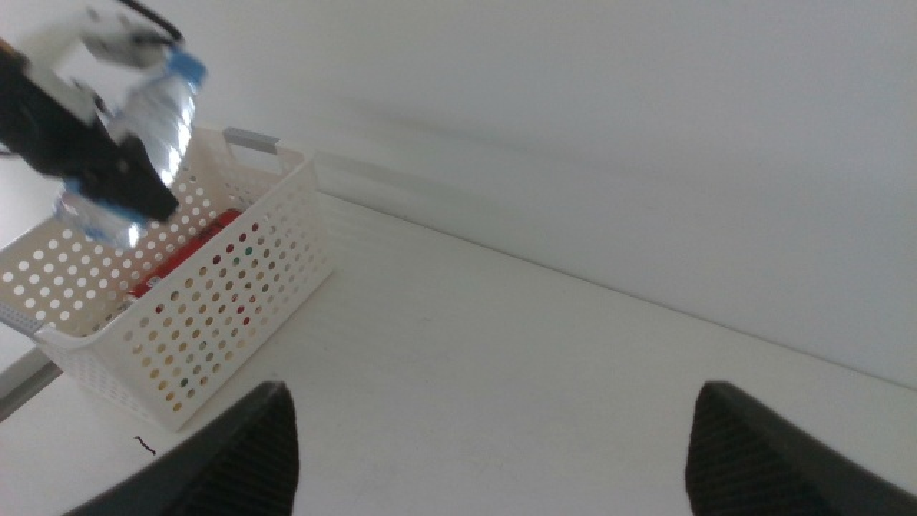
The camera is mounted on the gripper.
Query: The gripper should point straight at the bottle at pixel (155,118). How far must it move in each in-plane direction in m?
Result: 0.230 meters to the left and 0.006 meters up.
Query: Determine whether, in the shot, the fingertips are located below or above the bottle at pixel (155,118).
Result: Below.
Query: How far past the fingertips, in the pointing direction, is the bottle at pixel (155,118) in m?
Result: Around 0.380 meters.
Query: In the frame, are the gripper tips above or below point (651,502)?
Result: Above.
